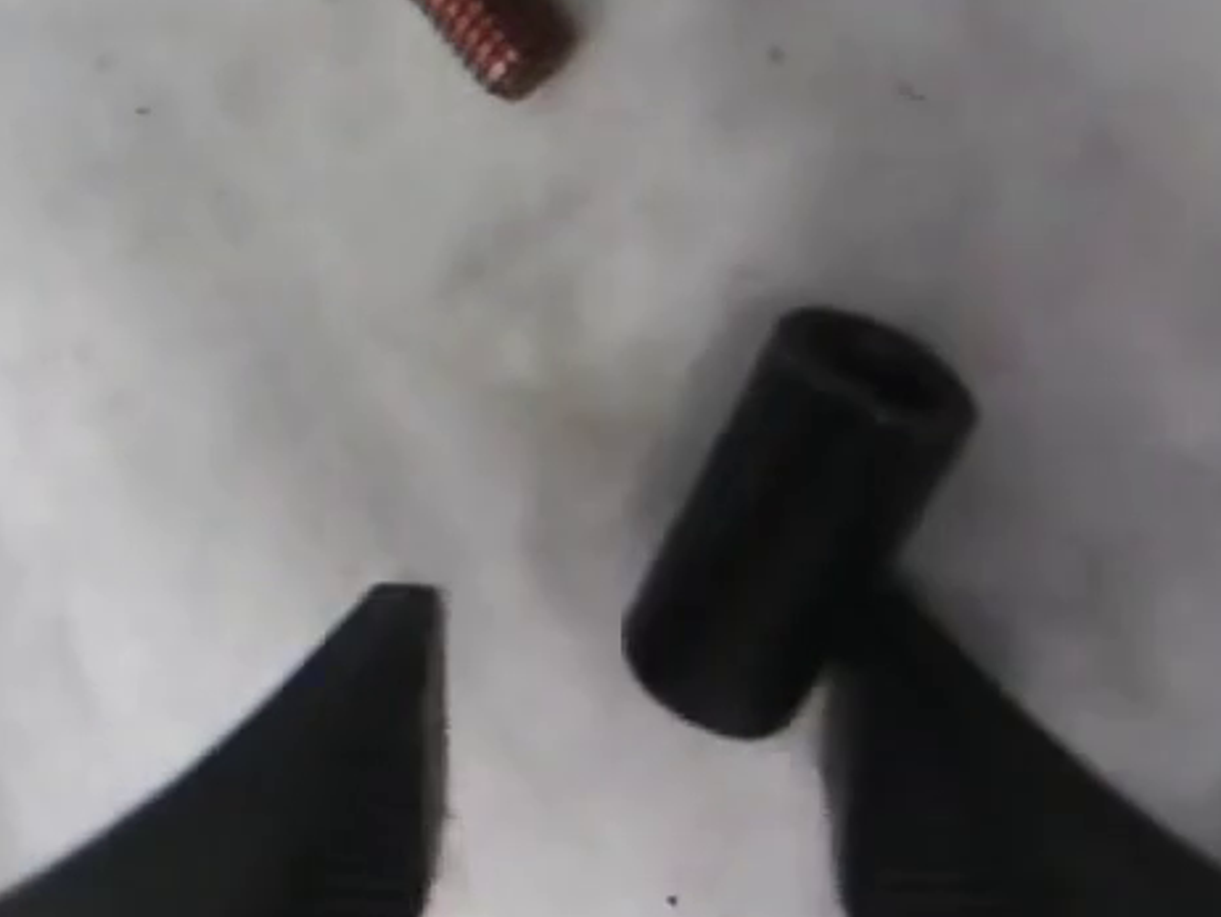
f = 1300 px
Q: Looking at the picture, what's the actual width of the loose sleeve?
A: 0.016 m
Q: What's the overall length of the loose sleeve?
A: 0.036 m
